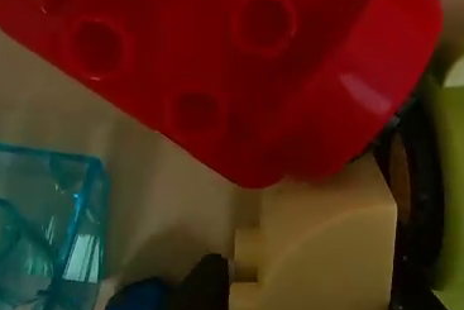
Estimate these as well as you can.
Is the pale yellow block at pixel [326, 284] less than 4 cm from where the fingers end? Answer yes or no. yes
